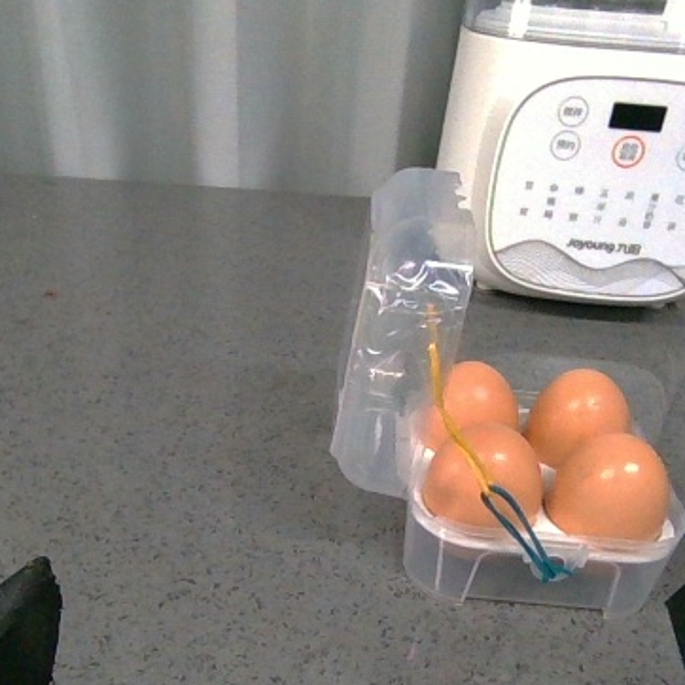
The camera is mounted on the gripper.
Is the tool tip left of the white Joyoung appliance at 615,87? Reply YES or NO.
YES

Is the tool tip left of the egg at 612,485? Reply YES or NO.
YES

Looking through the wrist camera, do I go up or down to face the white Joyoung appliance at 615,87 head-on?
Direction: up.

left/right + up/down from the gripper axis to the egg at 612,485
It's 103 millimeters to the right and 82 millimeters down.

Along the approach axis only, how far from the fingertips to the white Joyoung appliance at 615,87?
Around 408 millimeters to go.

